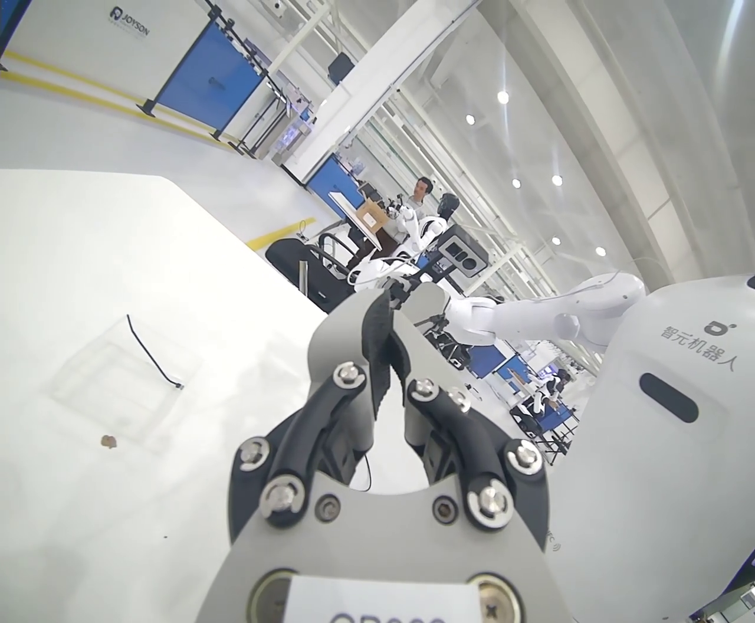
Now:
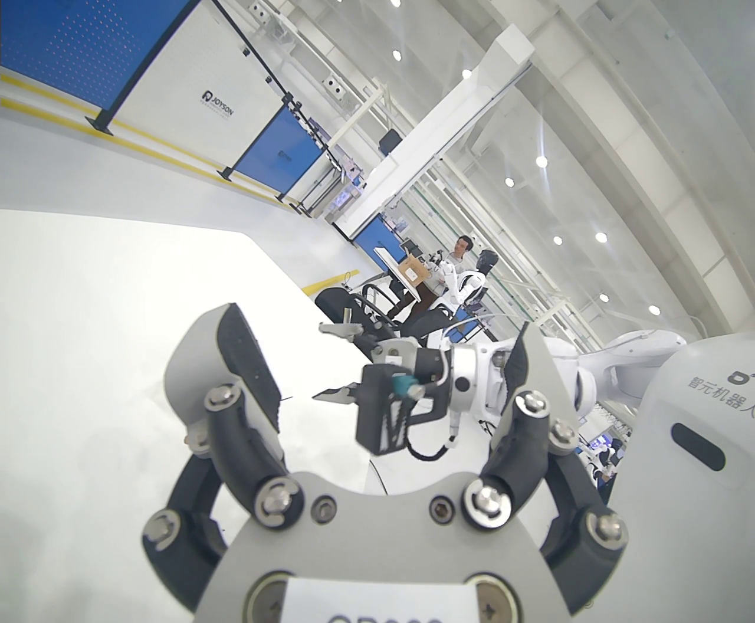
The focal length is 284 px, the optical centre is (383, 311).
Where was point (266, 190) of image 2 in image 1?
[199, 126]
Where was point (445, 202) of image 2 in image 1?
[404, 140]
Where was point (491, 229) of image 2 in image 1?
[451, 171]
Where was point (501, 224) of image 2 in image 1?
[462, 166]
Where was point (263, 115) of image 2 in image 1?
[187, 34]
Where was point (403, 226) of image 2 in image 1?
[360, 168]
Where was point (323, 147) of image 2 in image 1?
[262, 73]
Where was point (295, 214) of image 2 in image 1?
[237, 155]
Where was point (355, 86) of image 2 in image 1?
[298, 1]
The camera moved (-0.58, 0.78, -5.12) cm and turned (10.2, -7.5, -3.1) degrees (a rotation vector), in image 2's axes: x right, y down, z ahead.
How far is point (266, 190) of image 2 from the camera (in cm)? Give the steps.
In image 1: (199, 126)
Lens distortion: too large to triangulate
Depth ≈ 401.9 cm
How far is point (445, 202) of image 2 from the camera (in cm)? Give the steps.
In image 1: (404, 140)
Lens distortion: small
With the camera's turn undone = (404, 140) rotated by (-10.2, 7.5, 3.1) degrees = (446, 203)
Shift in x = 446 - 445 = 1 px, too small to triangulate
Depth ≈ 580.3 cm
